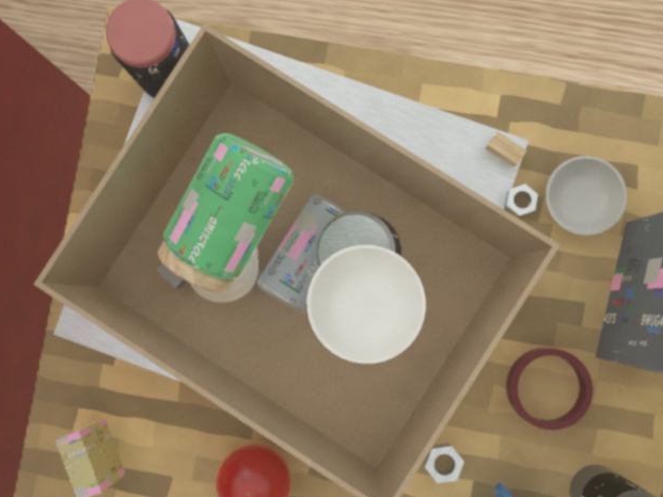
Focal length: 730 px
camera to the nut at (529,195) distance pls
=> approx. 84.9 cm
Tell me the distance from the viewpoint to the bowl at (366,304).
=> approx. 73.3 cm
Judge whether the box at (91,460) lies more than 200 cm away from the camera. Write 1 for yes and 0 for no.
=> 0
what depth is pixel (354,123) at
=> approx. 69.7 cm
What's the distance to pixel (287,135) from the camera position?
=> approx. 86.6 cm
Camera-to-pixel (200,141) range?
=> approx. 86.7 cm
